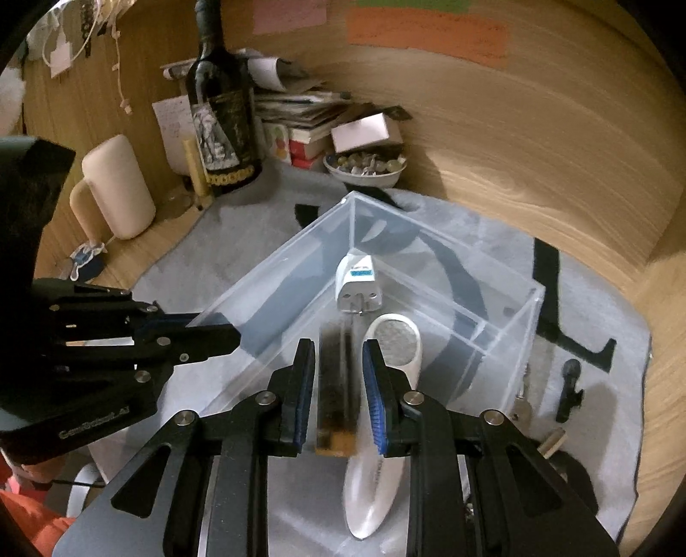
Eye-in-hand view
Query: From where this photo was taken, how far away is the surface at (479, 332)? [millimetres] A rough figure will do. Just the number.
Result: 190
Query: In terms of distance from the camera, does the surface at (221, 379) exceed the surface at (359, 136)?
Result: no
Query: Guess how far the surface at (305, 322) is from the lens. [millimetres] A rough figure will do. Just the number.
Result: 213
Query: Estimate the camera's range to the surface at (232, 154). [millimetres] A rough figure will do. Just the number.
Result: 264
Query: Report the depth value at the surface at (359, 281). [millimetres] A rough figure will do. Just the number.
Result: 188
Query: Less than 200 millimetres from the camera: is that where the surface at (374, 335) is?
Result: yes
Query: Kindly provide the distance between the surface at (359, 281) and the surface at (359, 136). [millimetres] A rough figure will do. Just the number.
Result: 201
